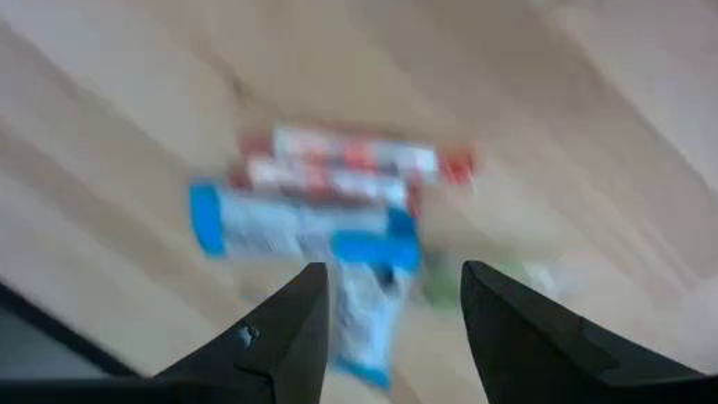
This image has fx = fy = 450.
- In the actual world, the point at (132, 149) is how far from the point at (342, 228)? Round it. Spell it out.
- Ten centimetres
- How far is the point at (442, 338) from the point at (432, 17)? Round it. Spell it out.
- Fourteen centimetres
- Distance of the point at (132, 149) from the lens? Round it. Spell it out.
- Twenty centimetres
- How far away from the viewer does the point at (432, 17) sit? Round it. Spell it out.
- Fifteen centimetres
- Compute the depth of the point at (75, 249) in camera coordinates. Round it. Spell it out.
- Twenty-three centimetres
- Quick one: depth of the point at (421, 250)? Round it. Spell it out.
- Nineteen centimetres
